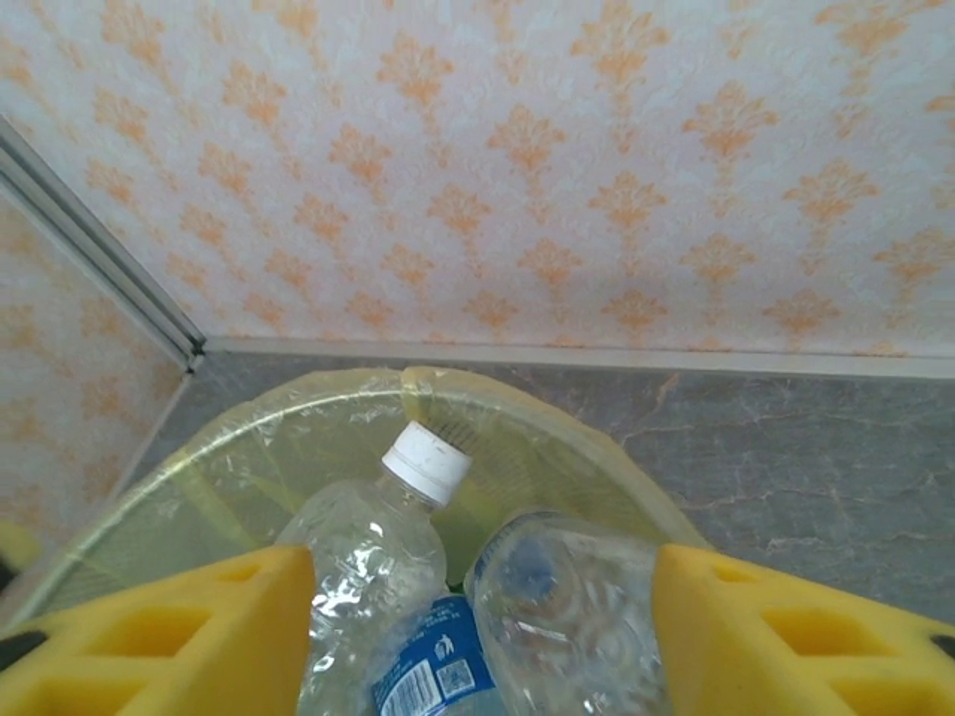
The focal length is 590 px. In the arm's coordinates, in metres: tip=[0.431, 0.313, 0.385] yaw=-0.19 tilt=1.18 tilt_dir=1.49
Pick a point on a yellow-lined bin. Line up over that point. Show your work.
Yellow-lined bin: pixel (299, 410)
Going straight down, the gripper lands at: (555, 669)
Offset right in the image ≈ -0.102 m
Offset up in the image ≈ 0.106 m
Image right, in the arm's axes = (cos(yaw), sin(yaw)) = (cos(-0.19), sin(-0.19)) = (0.982, -0.189)
Image up, in the arm's axes = (-sin(yaw), cos(yaw)) = (0.189, 0.982)
Move = offset right * image right + offset up * image up = -0.102 * (0.982, -0.189) + 0.106 * (0.189, 0.982) = (-0.080, 0.123) m
Target = tip + move = (0.431, 0.313) + (-0.080, 0.123) = (0.351, 0.436) m
Length of the move = sqrt((-0.080)^2 + 0.123^2) = 0.147 m
Already lined up (within 0.02 m)? 0.147 >= 0.02, so no
